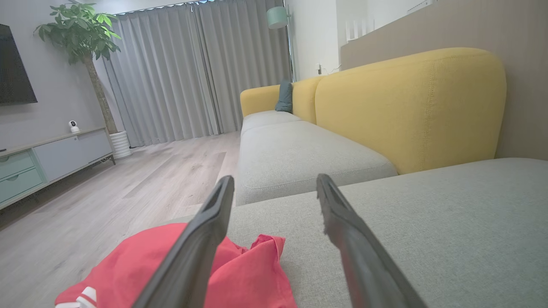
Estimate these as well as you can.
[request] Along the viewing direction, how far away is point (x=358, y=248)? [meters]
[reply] 0.066 m
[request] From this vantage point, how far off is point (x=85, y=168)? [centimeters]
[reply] 264.9 cm
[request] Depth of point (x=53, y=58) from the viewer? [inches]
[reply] 90.3 in
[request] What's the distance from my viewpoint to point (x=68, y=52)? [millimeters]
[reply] 2461 mm
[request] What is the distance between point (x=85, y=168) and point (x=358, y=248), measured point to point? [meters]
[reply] 3.590 m
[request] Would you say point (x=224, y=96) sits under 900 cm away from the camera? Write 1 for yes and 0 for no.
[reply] 1
